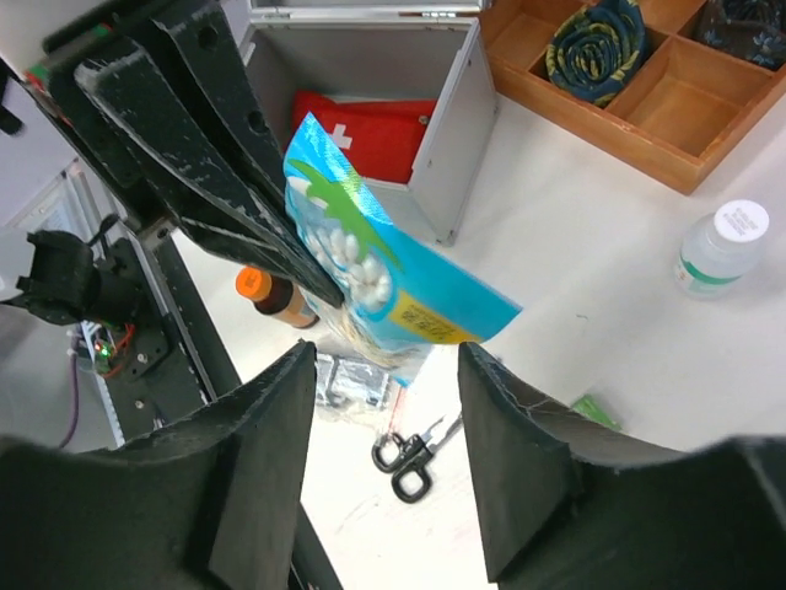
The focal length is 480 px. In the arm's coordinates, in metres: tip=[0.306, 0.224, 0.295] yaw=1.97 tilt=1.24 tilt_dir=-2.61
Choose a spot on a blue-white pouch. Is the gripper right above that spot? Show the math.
Blue-white pouch: pixel (410, 301)
Going straight down, the gripper lands at: (510, 419)
Gap right in the image ≈ 0.006 m, ignoring height (the point only appears left of the landing spot because of the viewpoint)
Gap up in the image ≈ 0.017 m
Image right, in the arm's axes = (cos(yaw), sin(yaw)) = (cos(1.97), sin(1.97)) = (-0.389, 0.921)
Image up, in the arm's axes = (-sin(yaw), cos(yaw)) = (-0.921, -0.389)
Move = gap right × image right + gap up × image up = 0.006 × (-0.389, 0.921) + 0.017 × (-0.921, -0.389) = (-0.018, -0.001) m
Target = tip + move = (0.306, 0.224) + (-0.018, -0.001) = (0.288, 0.223) m
Length of the move = √((-0.018)² + (-0.001)²) = 0.018 m
Lined up (within 0.02 m)? 0.018 < 0.02, so yes
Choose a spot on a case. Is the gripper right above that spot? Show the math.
Case: pixel (372, 49)
Going straight down, the gripper lands at: (510, 419)
Gap right in the image ≈ -0.092 m
Gap up in the image ≈ 0.342 m
Image right, in the arm's axes = (cos(yaw), sin(yaw)) = (cos(1.97), sin(1.97)) = (-0.389, 0.921)
Image up, in the arm's axes = (-sin(yaw), cos(yaw)) = (-0.921, -0.389)
Move = gap right × image right + gap up × image up = -0.092 × (-0.389, 0.921) + 0.342 × (-0.921, -0.389) = (-0.279, -0.218) m
Target = tip + move = (0.306, 0.224) + (-0.279, -0.218) = (0.027, 0.006) m
Length of the move = √((-0.279)² + (-0.218)²) = 0.354 m
Lined up (within 0.02 m)? 0.354 ≥ 0.02, so no
